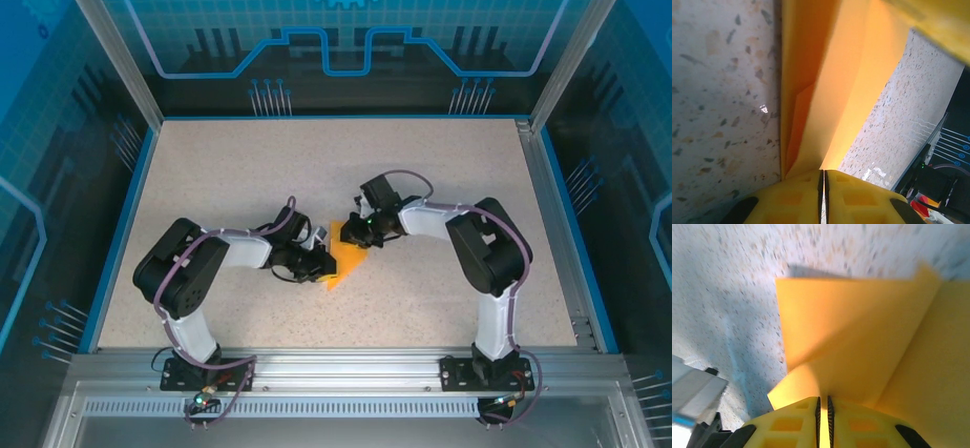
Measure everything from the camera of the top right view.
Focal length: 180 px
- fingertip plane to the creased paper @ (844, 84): 1.2 centimeters
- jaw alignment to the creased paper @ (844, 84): right by 0.9 centimeters, then up by 4.6 centimeters
